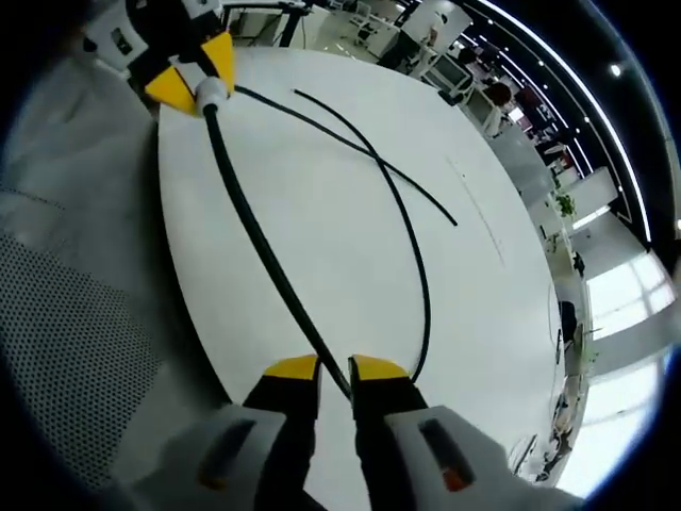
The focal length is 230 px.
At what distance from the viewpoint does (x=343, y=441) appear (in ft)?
0.571

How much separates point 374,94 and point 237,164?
0.407 m

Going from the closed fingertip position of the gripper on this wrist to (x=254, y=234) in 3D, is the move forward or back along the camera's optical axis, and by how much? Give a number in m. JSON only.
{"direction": "back", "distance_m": 0.033}

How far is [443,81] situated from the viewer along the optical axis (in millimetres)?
1727

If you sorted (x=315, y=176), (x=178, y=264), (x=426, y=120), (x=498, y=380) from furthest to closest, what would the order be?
(x=426, y=120)
(x=498, y=380)
(x=315, y=176)
(x=178, y=264)

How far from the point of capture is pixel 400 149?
37.9cm

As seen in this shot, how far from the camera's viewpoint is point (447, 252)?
1.096ft

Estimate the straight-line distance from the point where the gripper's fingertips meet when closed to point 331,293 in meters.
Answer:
0.105

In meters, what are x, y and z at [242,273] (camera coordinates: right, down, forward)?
(-0.092, 0.013, 0.194)

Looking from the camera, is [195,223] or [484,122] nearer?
[195,223]

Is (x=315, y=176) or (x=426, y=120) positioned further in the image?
(x=426, y=120)

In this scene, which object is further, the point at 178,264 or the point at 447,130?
the point at 447,130

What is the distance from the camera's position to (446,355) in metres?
0.266

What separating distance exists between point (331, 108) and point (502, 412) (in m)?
0.689

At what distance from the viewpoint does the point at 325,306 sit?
0.717 feet

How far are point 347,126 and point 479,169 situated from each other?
48.0 centimetres

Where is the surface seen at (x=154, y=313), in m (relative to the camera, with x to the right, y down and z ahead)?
(-0.162, 0.048, 0.141)

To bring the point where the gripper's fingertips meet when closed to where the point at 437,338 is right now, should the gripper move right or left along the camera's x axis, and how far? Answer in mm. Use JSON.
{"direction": "right", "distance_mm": 125}

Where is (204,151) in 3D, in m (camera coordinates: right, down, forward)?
(-0.164, -0.128, 0.211)

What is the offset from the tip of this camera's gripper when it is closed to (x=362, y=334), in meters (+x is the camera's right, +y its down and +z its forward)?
(0.018, 0.018, 0.099)

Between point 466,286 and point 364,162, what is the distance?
0.259 m

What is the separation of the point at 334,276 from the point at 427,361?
0.532 feet

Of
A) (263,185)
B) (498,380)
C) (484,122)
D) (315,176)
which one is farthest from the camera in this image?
(484,122)

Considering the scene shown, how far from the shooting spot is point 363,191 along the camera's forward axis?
294mm

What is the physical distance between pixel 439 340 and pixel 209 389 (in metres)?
0.277

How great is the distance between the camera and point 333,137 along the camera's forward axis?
308 millimetres

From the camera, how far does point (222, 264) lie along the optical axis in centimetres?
18.8
